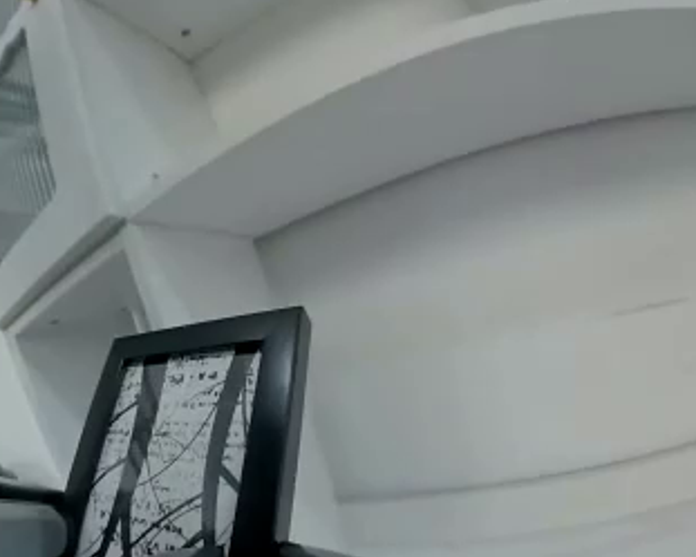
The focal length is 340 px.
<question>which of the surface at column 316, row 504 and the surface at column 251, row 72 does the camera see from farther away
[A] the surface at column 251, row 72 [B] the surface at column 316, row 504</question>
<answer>A</answer>
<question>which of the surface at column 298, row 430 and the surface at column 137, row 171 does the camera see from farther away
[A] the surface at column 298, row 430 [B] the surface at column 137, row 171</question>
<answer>B</answer>
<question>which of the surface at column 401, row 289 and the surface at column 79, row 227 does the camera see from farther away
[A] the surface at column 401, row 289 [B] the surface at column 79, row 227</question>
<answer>A</answer>
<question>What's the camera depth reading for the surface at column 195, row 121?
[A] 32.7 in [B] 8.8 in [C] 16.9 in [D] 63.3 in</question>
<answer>C</answer>
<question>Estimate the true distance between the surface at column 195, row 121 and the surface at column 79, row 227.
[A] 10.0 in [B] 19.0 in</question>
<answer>A</answer>
